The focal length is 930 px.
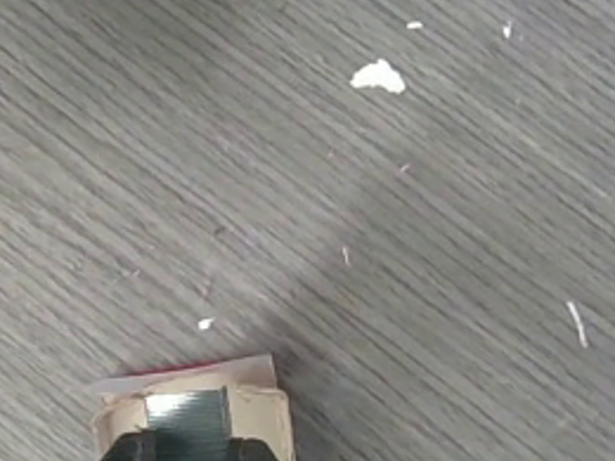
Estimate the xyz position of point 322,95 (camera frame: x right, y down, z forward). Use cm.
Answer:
(0.3, -2.8, 20.2)

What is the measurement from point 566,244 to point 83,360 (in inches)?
4.11

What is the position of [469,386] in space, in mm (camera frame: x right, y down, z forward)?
(33, 32, 194)

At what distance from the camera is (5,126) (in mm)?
206

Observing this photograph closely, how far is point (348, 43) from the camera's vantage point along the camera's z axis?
203mm

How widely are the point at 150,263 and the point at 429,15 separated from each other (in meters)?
0.078

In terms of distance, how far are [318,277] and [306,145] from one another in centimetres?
2.8

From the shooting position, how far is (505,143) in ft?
0.651

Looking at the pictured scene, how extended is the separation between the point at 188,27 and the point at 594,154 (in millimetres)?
89

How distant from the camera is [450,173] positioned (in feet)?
0.652

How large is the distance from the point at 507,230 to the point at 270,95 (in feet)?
0.186

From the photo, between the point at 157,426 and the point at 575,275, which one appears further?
the point at 575,275

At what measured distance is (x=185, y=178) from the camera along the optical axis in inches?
7.96

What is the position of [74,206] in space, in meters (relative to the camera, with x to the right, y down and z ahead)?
(-0.052, -0.005, 0.203)

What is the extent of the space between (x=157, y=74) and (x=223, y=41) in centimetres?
1.6

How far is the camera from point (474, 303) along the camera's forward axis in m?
0.196

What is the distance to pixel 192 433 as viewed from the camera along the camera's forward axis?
151 mm

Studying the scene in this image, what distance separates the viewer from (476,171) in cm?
19.8

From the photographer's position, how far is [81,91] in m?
0.206
